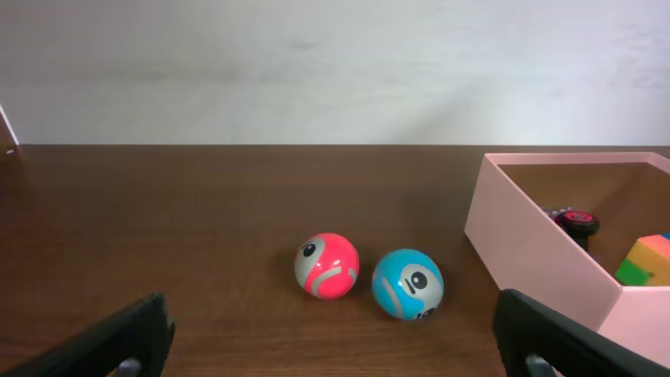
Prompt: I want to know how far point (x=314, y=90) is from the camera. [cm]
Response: 57.9 cm

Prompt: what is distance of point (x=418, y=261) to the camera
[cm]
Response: 27.7 cm

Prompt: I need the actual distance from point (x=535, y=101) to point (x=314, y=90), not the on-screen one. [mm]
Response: 392 mm

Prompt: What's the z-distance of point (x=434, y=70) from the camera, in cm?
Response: 56.8 cm

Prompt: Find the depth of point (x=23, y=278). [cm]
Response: 32.8 cm

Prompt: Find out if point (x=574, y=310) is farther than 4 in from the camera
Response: yes

